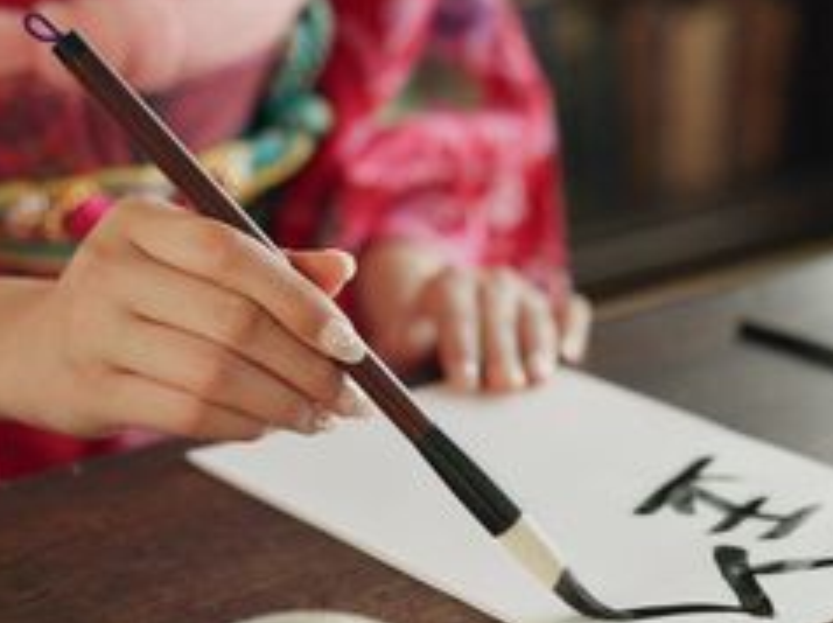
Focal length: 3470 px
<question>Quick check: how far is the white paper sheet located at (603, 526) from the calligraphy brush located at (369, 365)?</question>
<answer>That's roughly 13.5 cm.</answer>
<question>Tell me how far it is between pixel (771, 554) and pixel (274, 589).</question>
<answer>Close to 16.8 cm.</answer>
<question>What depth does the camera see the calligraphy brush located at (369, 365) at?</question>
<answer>I'd estimate 110.0 cm.</answer>
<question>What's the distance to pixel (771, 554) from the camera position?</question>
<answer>Maybe 116.6 cm.</answer>
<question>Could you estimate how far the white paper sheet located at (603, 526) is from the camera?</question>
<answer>I'd say 119.4 cm.</answer>
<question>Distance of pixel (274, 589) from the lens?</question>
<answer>Estimated at 114.2 cm.</answer>
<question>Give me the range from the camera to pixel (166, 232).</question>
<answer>Pixel (166, 232) sits about 110.7 cm away.</answer>
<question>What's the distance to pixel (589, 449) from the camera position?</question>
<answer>126.8 cm or so.</answer>
